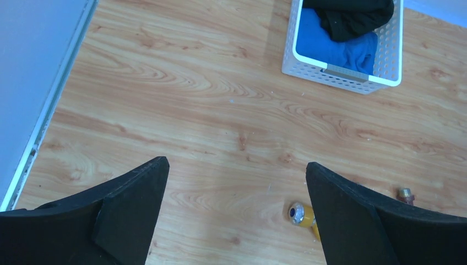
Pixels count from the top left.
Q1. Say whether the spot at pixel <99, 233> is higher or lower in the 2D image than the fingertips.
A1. lower

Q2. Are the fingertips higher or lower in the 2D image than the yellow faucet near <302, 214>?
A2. higher

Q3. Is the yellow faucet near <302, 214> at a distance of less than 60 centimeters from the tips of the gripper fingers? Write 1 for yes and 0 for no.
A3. 1

